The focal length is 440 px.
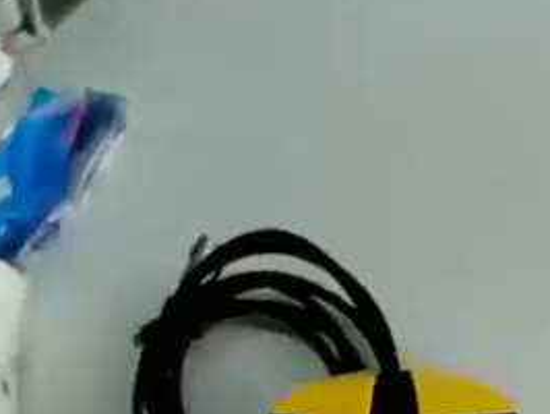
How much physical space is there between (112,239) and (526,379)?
0.215m

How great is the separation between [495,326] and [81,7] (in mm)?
739

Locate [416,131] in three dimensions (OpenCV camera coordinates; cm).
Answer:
(6.9, -3.7, 20.6)

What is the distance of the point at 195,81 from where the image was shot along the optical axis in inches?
12.32

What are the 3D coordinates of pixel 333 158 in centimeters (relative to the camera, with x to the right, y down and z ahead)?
(2.9, -2.4, 21.6)

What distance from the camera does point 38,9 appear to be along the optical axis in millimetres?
1257

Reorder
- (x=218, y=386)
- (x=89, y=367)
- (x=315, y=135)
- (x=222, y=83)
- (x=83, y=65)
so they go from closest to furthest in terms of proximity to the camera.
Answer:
(x=218, y=386) → (x=89, y=367) → (x=315, y=135) → (x=222, y=83) → (x=83, y=65)

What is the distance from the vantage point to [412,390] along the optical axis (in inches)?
3.54

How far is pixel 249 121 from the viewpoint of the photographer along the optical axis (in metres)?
0.259

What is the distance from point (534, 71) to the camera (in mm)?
203

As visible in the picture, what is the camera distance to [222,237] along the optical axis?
21.1 centimetres

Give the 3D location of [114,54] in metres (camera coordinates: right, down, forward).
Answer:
(-0.172, -0.149, 0.414)

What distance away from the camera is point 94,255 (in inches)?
9.36

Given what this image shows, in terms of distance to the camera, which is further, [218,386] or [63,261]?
[63,261]

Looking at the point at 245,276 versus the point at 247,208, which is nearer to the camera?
the point at 245,276

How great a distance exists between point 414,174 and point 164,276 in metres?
0.129

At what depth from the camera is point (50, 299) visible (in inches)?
9.10

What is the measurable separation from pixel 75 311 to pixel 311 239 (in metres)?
0.136

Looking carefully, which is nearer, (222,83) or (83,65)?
(222,83)

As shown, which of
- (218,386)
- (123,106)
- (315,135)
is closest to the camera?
(218,386)

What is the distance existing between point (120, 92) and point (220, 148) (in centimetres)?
15.4

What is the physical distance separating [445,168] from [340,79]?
0.098 m

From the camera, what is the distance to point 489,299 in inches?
5.70
